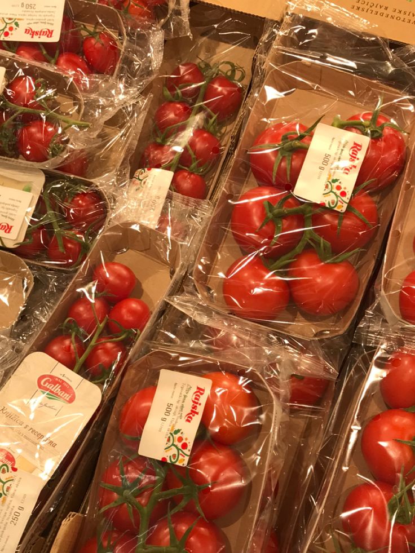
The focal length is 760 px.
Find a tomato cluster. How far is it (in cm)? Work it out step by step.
Position in the image: (304, 228)
Endpoints: (251, 318), (376, 108)
Size in pixels = √((376 - 251)² + (318 - 108)²) = 244 px
True size ≈ 17.9 cm
Distance from the camera = focal length × true size / size in pixels = 760 × 17.9 / 244 = 55.8 cm
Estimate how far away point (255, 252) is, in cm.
56.5
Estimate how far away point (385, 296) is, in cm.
53.1
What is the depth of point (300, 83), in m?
0.62
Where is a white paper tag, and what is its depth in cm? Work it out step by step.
Position in the image: (174, 417)
Endpoints: (159, 460), (189, 374)
Size in pixels = √((189 - 159)² + (460 - 374)²) = 91 px
True size ≈ 5.9 cm
Distance from the camera = focal length × true size / size in pixels = 760 × 5.9 / 91 = 49.3 cm
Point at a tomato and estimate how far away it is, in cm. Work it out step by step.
Position in the image: (212, 475)
Endpoints: (180, 436), (233, 508)
Size in pixels = √((233 - 180)² + (508 - 436)²) = 89 px
True size ≈ 5.7 cm
Distance from the camera = focal length × true size / size in pixels = 760 × 5.7 / 89 = 48.7 cm
